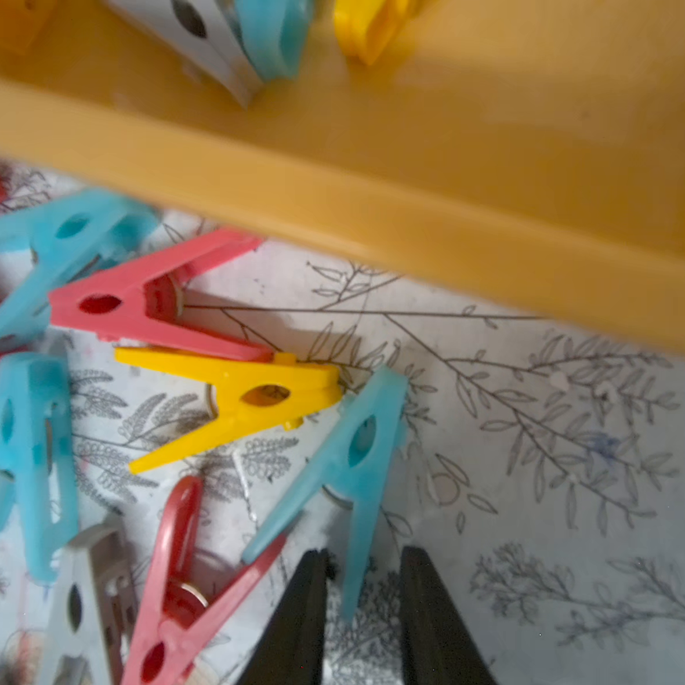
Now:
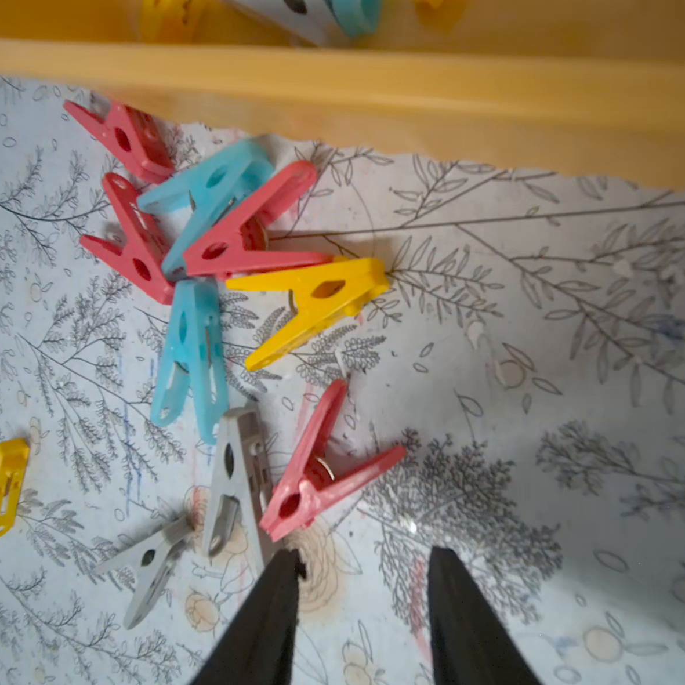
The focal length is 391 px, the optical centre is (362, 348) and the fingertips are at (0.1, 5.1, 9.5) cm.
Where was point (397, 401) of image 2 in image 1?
[311, 517]
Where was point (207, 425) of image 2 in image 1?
[43, 555]
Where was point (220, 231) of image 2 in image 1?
[79, 295]
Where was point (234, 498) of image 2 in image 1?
[81, 658]
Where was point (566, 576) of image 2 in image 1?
out of view
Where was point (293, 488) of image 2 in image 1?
[158, 636]
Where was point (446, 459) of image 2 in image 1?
[369, 588]
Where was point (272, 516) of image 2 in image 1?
[133, 682]
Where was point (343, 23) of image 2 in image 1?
[254, 60]
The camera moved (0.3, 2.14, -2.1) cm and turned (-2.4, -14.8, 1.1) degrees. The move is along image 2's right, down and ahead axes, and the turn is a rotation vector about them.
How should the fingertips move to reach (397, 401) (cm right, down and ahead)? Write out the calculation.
Match in image 1: (311, 517)
Lens distortion: small
Without the rotation = (311, 517) rotated by (2.4, 14.8, -1.1) degrees = (416, 498)
Shift in y = 498 - 401 = 97 px
Pixels from centre = 498 - 348 = 150 px
Depth = (focal length * move down - pixels from centre * move ahead) / shift = (391 * 2.14 - 150 * (-2.1)) / 97 = (836.74 - (-315)) / 97 = 1151.74 / 97 = 11.9 cm
Right of the camera = (x - centre x) * depth / focal length = (397 - 362) * 11.9 / 391 = 1.1 cm
Down from the camera = (y - centre y) * depth / focal length = (401 - 348) * 11.9 / 391 = 1.6 cm
Offset = (right, down, depth) - fingertips = (1.1, 1.6, 11.9) - (0.1, 5.1, 9.5) = (1.0, -3.5, 2.4) cm
Between the fingers? no
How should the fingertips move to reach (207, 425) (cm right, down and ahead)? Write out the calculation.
Match in image 1: (43, 555)
Lens distortion: small
Without the rotation = (43, 555) rotated by (2.4, 14.8, -1.1) degrees = (192, 510)
Shift in y = 510 - 425 = 85 px
Pixels from centre = 510 - 348 = 162 px
Depth = (focal length * move down - pixels from centre * move ahead) / shift = (391 * 2.14 - 162 * (-2.1)) / 85 = (836.74 - (-340.2)) / 85 = 1176.94 / 85 = 13.8 cm
Right of the camera = (x - centre x) * depth / focal length = (207 - 362) * 13.8 / 391 = -5.5 cm
Down from the camera = (y - centre y) * depth / focal length = (425 - 348) * 13.8 / 391 = 2.7 cm
Offset = (right, down, depth) - fingertips = (-5.5, 2.7, 13.8) - (0.1, 5.1, 9.5) = (-5.6, -2.4, 4.3) cm
Between the fingers? no
